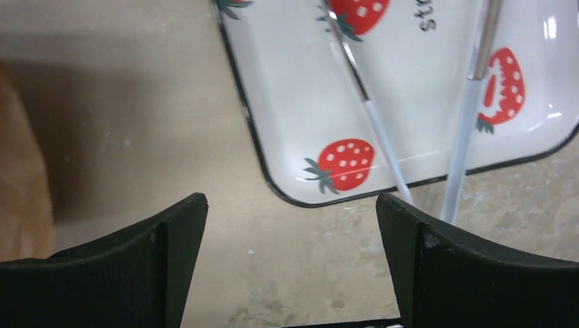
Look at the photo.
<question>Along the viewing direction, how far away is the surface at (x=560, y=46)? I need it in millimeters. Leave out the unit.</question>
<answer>228</answer>
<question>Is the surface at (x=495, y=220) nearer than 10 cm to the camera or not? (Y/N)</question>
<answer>N</answer>
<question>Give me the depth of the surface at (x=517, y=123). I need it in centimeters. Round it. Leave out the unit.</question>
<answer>24</answer>
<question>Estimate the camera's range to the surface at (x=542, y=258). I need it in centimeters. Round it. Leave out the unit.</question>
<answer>7</answer>
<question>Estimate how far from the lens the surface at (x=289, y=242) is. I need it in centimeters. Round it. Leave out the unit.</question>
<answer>30</answer>
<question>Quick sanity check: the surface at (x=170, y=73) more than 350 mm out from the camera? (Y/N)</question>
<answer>N</answer>
